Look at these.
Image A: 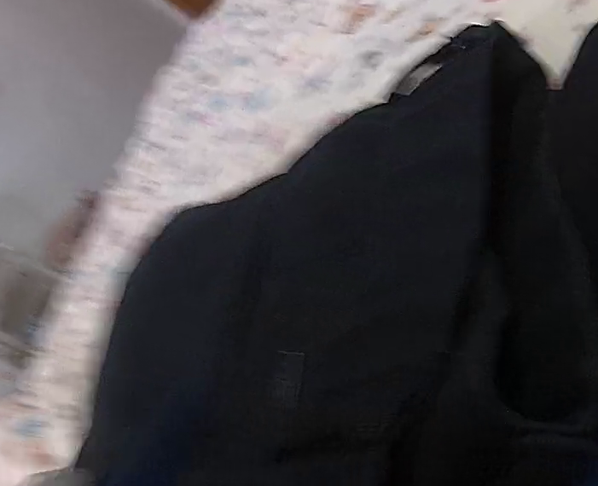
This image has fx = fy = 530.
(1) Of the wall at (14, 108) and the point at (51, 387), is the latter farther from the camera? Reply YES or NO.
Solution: NO
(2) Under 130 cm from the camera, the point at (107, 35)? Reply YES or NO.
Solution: NO
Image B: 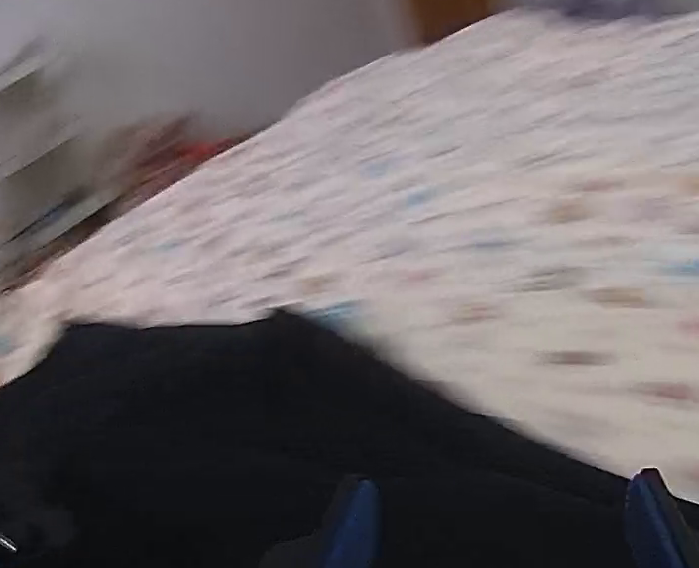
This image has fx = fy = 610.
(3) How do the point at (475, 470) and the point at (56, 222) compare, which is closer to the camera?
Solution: the point at (475, 470)
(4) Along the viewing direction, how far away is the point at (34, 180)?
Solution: about 201 cm
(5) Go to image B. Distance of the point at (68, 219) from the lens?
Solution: about 195 cm
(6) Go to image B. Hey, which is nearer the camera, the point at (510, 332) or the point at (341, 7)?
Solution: the point at (510, 332)
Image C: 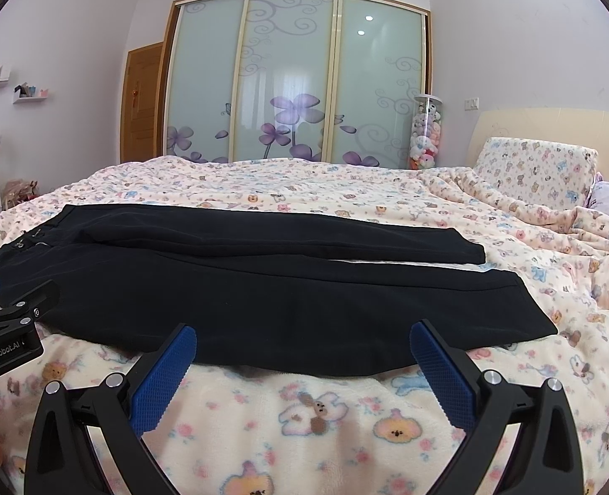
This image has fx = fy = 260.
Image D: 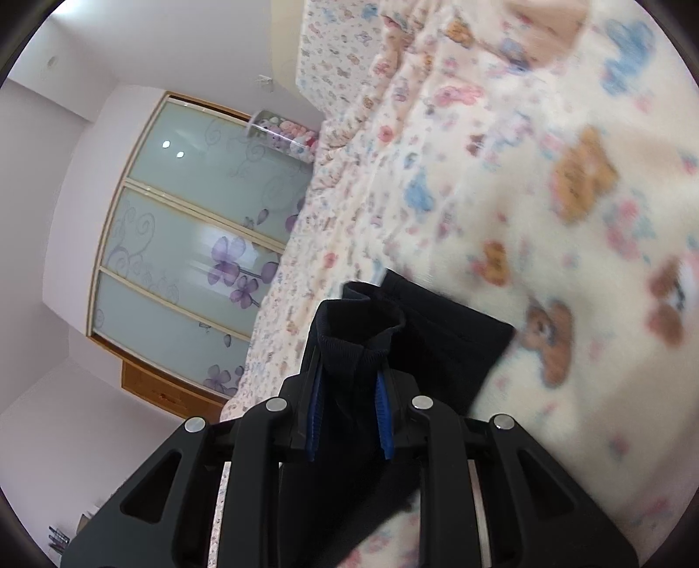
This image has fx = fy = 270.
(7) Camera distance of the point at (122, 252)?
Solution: about 178 cm
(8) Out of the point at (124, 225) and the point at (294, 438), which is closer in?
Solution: the point at (294, 438)
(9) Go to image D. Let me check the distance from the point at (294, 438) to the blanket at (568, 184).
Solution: about 12 cm
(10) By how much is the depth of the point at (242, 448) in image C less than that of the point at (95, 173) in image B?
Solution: 207 cm
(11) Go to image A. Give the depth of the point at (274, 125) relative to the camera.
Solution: about 45 cm
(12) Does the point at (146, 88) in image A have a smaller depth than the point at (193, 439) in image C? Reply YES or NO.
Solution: NO
